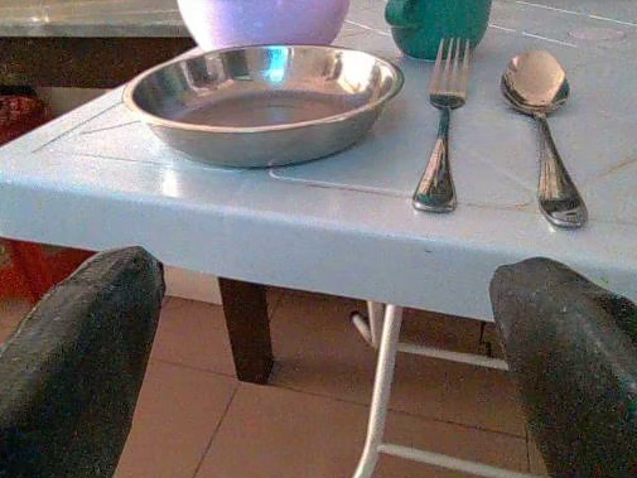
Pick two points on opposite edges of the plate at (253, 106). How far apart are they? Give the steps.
Real size ≈ 13.7 cm
Opposite edges: (123, 104), (384, 108)
Size in pixels = √((384 − 123)² + (108 − 104)²) = 261 px
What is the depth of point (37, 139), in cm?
31.4
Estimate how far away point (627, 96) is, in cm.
32.3
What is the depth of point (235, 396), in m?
1.026
